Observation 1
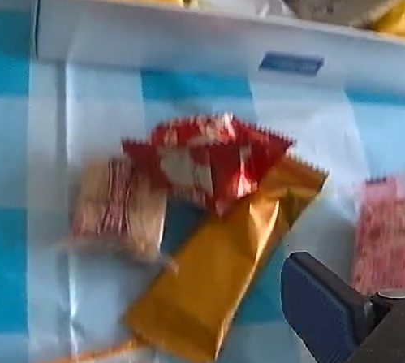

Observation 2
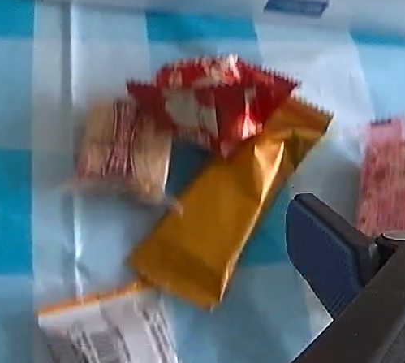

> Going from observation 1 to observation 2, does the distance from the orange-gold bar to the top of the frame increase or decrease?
decrease
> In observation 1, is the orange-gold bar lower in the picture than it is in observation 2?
yes
